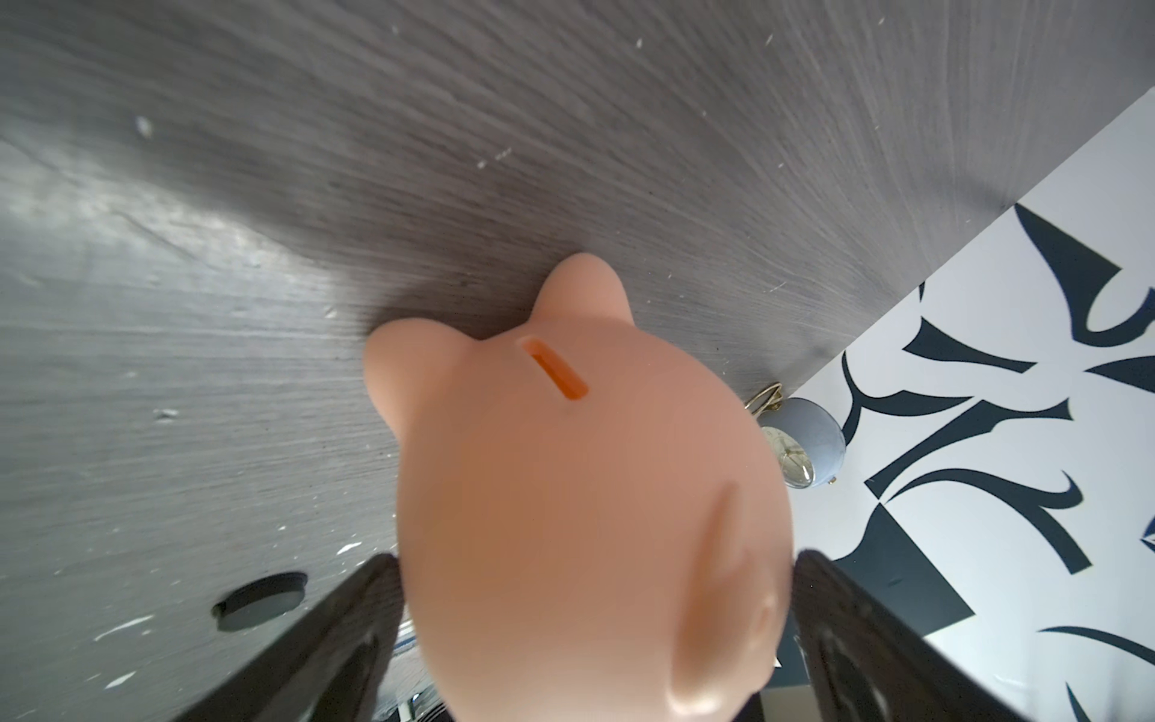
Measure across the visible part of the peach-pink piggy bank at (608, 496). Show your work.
Real size ~ 8.7 cm
Edges: (398, 535), (778, 465)
Apparent size = sqrt((778 - 398)**2 + (535 - 465)**2) = 386 px
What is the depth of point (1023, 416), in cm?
45.6
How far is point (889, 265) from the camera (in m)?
0.338
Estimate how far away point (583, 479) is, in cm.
7.8
